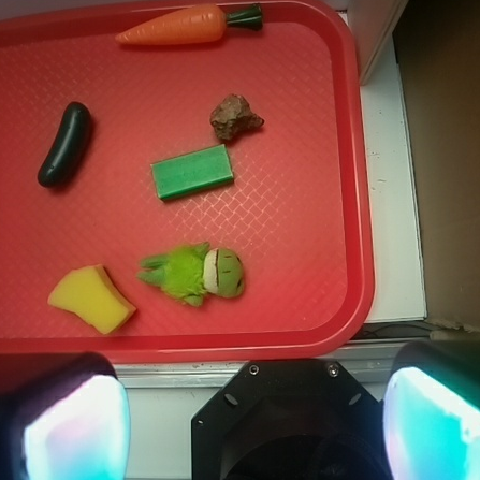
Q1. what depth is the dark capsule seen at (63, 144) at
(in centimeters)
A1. 28

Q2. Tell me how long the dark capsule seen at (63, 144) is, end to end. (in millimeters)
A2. 73

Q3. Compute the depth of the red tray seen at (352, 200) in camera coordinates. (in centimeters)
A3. 29

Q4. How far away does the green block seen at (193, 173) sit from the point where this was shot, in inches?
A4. 11

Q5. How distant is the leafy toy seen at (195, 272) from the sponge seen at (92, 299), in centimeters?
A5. 8

